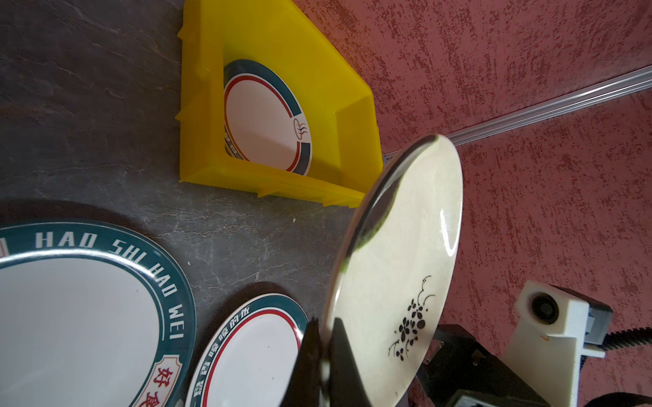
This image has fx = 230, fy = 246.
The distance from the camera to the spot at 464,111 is 24.9 inches.
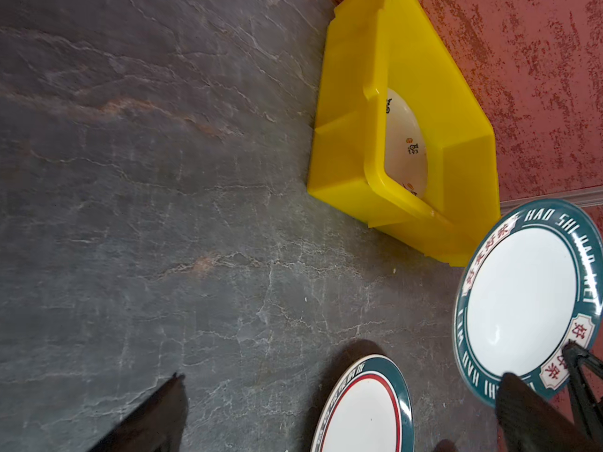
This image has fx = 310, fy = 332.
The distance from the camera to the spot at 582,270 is 10.7 inches.
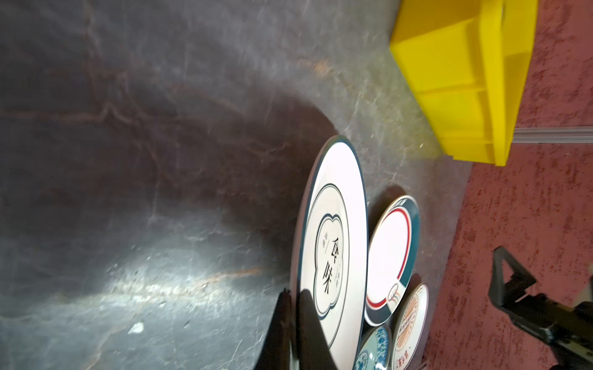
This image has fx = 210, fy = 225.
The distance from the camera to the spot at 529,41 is 15.9 inches.
